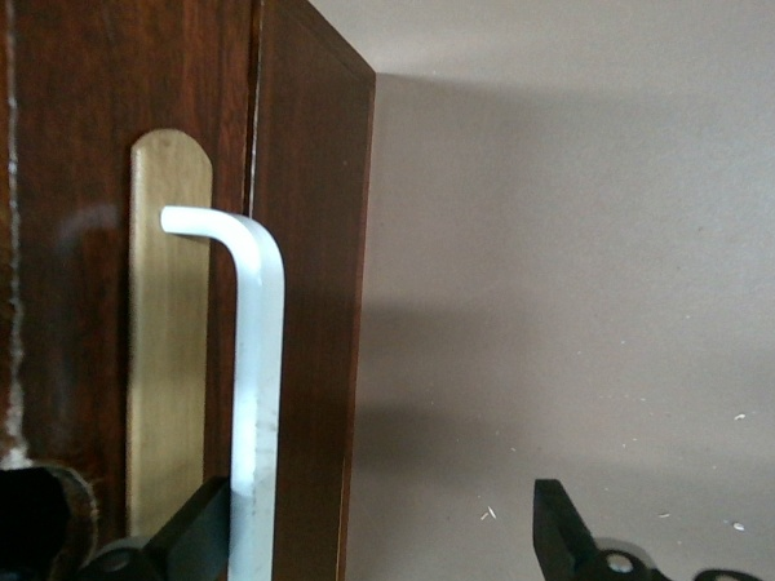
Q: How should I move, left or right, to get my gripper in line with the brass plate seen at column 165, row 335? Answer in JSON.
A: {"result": "left"}
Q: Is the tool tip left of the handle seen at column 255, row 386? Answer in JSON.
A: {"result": false}
